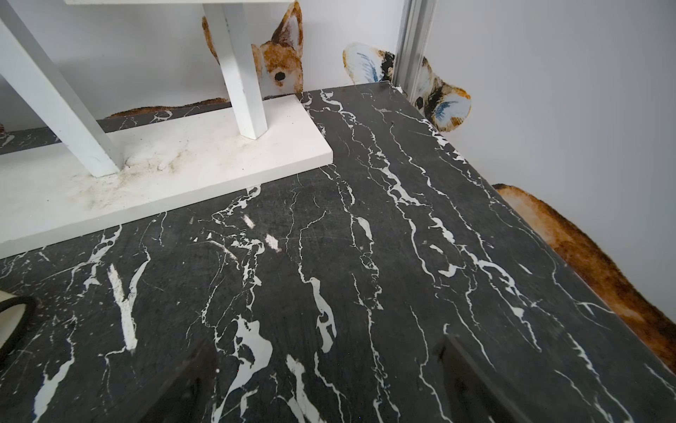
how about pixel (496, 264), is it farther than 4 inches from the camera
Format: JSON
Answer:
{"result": true}
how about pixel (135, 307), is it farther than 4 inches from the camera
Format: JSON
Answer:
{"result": true}
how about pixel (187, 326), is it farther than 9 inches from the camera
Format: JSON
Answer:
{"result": false}
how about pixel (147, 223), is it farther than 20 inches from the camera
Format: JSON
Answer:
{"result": false}
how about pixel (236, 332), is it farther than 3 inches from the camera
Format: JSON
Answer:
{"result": true}
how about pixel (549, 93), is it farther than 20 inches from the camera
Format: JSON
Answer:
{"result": false}
